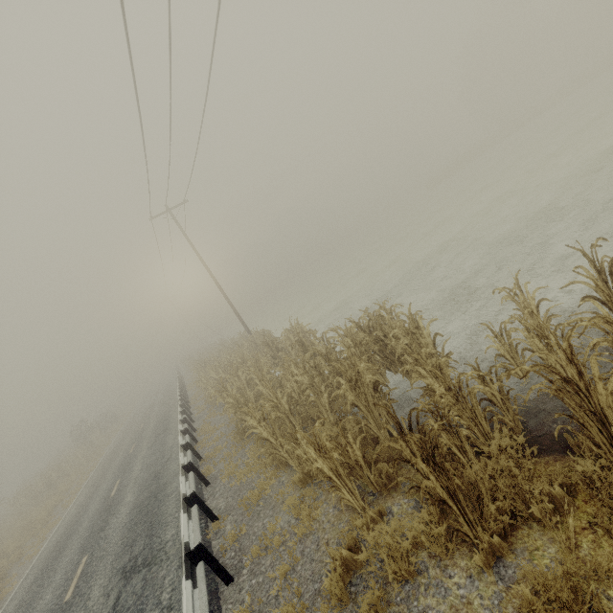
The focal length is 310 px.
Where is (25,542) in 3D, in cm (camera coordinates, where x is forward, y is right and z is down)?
(1681, -1542, 1295)

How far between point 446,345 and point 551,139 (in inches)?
1174

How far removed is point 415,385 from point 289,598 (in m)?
4.74

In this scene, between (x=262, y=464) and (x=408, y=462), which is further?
(x=262, y=464)

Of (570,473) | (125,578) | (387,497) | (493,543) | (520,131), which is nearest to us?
(493,543)

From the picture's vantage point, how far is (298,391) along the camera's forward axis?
9055 millimetres

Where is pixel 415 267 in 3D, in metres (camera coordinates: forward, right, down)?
(16.78, 5.95, -2.12)

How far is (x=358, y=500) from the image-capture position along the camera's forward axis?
4895 mm

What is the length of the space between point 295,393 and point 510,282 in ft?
23.2

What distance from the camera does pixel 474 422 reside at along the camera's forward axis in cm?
429

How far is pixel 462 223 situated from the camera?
19.3 m

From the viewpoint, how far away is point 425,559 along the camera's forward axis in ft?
12.2

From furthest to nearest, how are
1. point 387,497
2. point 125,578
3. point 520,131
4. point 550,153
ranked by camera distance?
1. point 520,131
2. point 550,153
3. point 125,578
4. point 387,497

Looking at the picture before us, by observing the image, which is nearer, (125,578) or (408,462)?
(408,462)

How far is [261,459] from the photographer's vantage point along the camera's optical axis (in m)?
8.13

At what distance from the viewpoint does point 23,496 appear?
83.3ft

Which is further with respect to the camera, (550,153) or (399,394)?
(550,153)

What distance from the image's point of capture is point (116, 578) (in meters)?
7.23

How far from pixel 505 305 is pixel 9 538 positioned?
30.2 meters
